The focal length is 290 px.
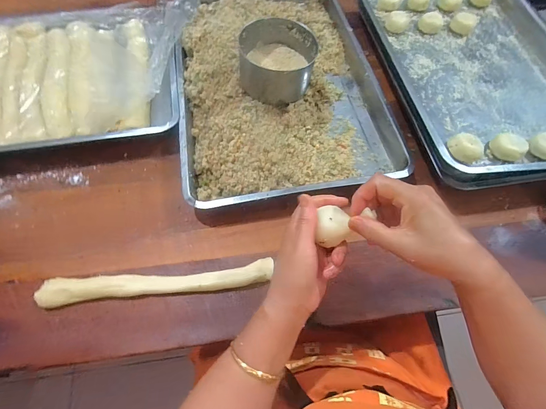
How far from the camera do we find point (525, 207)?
20.37 inches

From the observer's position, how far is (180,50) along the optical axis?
605 millimetres

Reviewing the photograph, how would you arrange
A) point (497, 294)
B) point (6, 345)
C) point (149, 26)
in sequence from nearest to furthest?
point (497, 294) → point (6, 345) → point (149, 26)

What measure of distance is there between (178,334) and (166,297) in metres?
0.057

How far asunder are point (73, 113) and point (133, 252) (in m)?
0.306

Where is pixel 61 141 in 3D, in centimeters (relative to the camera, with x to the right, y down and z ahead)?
(-36.1, -10.7, 50.0)

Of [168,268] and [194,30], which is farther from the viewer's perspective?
[194,30]

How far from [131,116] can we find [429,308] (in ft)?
1.985

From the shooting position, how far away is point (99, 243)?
18.72 inches

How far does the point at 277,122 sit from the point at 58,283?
0.431 meters

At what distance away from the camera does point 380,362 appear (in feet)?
1.551

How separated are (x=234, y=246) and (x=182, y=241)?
8.6 centimetres

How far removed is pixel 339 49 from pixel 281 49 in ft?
0.584

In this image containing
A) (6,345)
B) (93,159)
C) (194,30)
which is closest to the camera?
(6,345)

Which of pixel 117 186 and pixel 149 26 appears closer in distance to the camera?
pixel 117 186

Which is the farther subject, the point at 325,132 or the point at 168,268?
the point at 325,132

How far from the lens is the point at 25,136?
0.507 m

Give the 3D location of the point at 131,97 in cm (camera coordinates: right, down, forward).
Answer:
(-27.2, -20.6, 56.3)

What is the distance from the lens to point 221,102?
1.841 ft

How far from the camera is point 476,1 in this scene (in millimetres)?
735

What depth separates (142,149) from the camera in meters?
0.548

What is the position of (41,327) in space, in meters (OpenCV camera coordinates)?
(-0.322, 0.171, 0.407)

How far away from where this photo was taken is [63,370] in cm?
94.3
